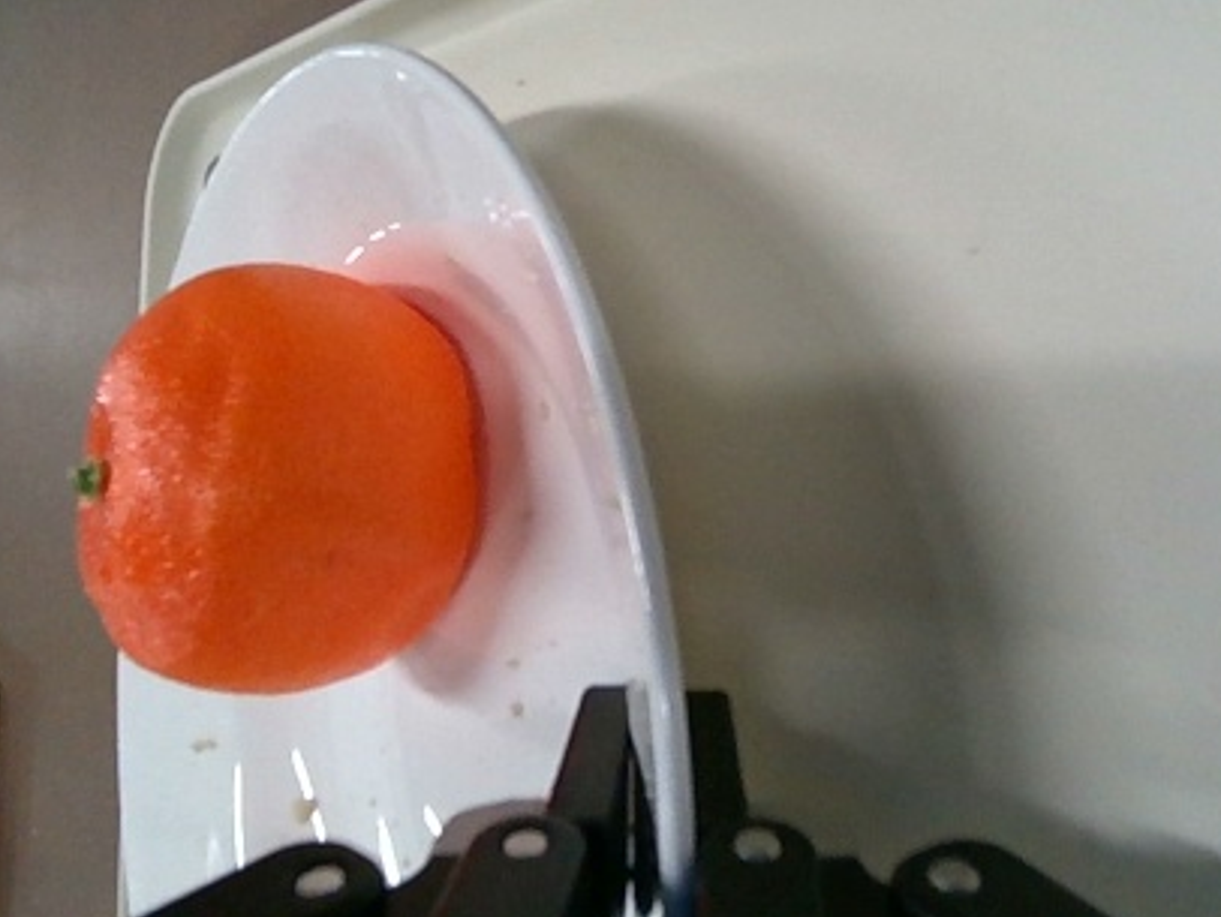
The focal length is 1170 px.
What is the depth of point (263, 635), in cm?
18.6
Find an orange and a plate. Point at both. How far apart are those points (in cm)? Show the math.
Orange: at (272, 485), depth ~ 18.2 cm
Plate: at (380, 154), depth ~ 21.0 cm
Gap in the image plane ~ 5.7 cm
Depth gap = 21.0 - 18.2 = 2.8 cm
Total distance = sqrt(gap in the image plane**2 + depth gap**2) = sqrt(5.7**2 + 2.8**2) = 6.4 cm
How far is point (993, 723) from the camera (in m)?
0.147
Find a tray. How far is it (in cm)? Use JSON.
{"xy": [1219, 214], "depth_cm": 12.9}
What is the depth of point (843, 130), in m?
0.170
